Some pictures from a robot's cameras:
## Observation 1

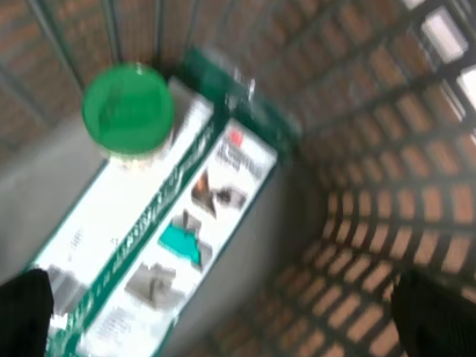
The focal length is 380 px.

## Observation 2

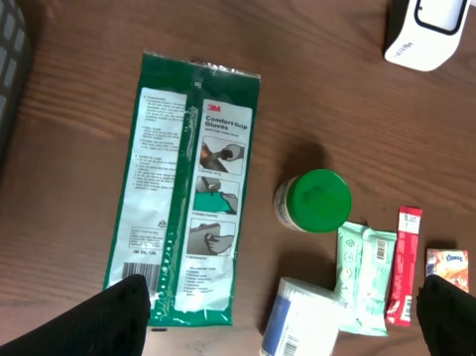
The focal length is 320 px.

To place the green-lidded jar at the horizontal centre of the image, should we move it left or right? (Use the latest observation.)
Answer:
Left
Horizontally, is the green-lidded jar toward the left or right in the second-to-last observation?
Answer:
Left
